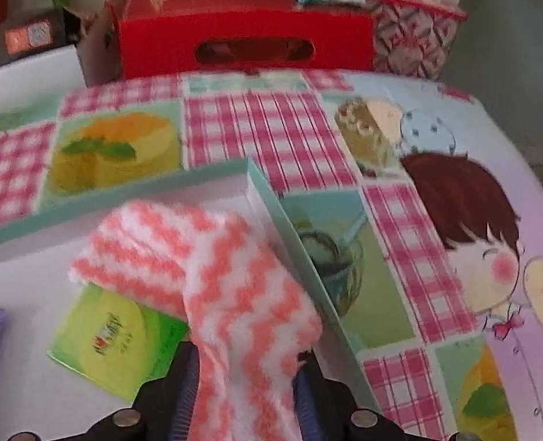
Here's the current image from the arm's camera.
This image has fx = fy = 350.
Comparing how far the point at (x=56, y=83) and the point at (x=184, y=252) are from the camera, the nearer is the point at (x=184, y=252).
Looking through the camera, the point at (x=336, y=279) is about 21.0 centimetres away.
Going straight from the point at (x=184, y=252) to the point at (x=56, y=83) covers 32.5 centimetres.
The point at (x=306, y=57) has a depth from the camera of 43.3 centimetres.
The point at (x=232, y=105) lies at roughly 30.6 centimetres from the camera.
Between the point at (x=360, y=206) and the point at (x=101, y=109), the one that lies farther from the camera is the point at (x=101, y=109).
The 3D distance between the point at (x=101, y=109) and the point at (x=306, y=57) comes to 27.1 centimetres.
